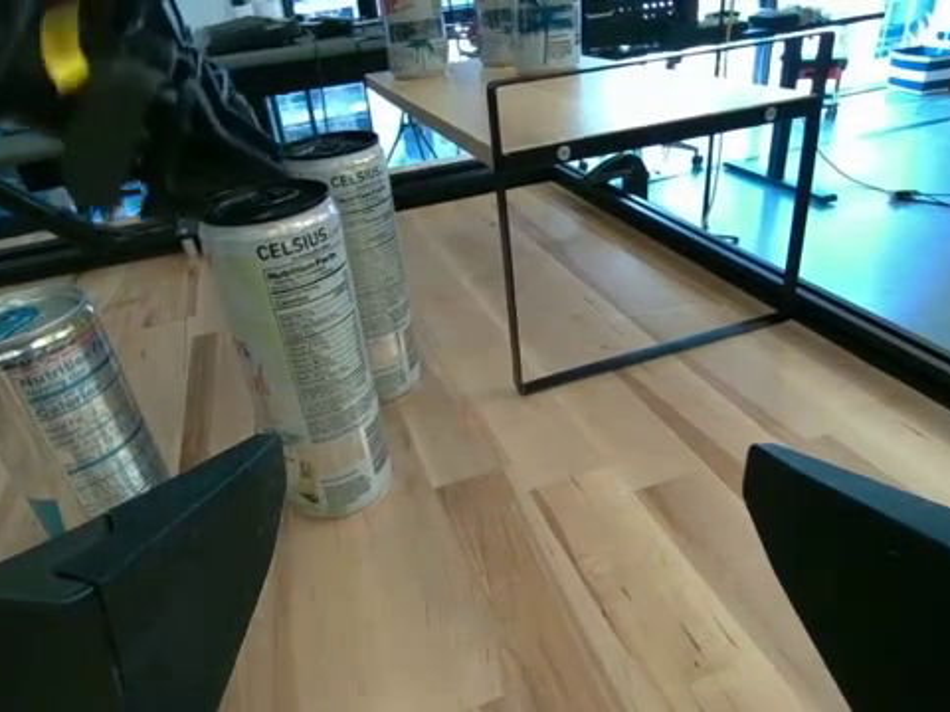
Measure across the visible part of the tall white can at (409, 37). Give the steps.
True span ≈ 5.3 cm
Opposite edges: (387, 40), (444, 34)
Span in the image = sqrt((444 - 387)^2 + (40 - 34)^2) = 57 px
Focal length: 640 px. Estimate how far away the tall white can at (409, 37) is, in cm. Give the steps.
Depth = focal length * true span / span in the image = 640 * 5.3 / 57 = 59.5 cm
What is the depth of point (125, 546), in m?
0.064
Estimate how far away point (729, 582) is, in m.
0.266
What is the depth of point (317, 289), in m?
0.255
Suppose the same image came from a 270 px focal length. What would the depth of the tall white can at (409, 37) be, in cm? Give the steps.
Depth = focal length * true span / span in the image = 270 * 5.3 / 57 = 25.1 cm
